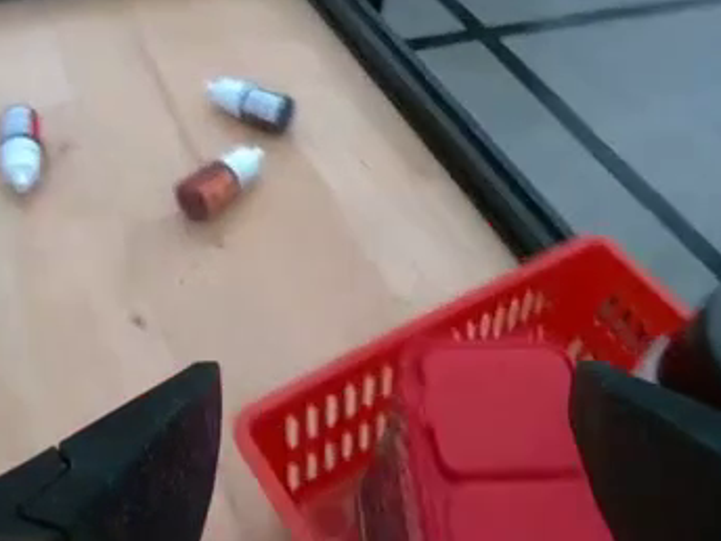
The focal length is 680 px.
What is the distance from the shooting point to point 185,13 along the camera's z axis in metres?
0.413

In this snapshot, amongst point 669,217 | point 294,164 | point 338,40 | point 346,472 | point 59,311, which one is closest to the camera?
point 346,472

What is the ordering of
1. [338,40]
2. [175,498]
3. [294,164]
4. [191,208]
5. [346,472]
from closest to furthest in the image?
[175,498]
[346,472]
[191,208]
[294,164]
[338,40]

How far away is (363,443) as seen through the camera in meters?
0.226

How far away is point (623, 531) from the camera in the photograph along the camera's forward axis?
93 mm

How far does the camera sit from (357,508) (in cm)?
22.7

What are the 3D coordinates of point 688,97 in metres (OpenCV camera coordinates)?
(0.977, -0.518, 2.071)

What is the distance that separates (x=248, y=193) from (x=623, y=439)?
0.252 meters

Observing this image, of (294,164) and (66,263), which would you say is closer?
(66,263)

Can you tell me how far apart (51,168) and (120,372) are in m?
0.119

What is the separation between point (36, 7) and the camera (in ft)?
1.297

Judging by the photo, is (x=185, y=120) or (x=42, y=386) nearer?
(x=42, y=386)

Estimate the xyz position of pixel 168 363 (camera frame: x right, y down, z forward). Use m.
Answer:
(-0.074, 0.036, 0.255)

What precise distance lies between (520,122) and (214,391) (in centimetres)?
187.0

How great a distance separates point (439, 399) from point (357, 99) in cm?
25.0

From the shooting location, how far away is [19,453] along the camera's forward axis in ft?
0.734

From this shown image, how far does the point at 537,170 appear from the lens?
5.703 ft

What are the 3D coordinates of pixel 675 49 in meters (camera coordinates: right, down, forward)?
(1.022, -0.721, 2.251)

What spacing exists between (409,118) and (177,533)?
312 mm

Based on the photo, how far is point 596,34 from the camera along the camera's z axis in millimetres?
2243

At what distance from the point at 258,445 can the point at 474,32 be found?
7.055ft

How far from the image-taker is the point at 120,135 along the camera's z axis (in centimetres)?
33.3

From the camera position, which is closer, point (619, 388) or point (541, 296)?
point (619, 388)
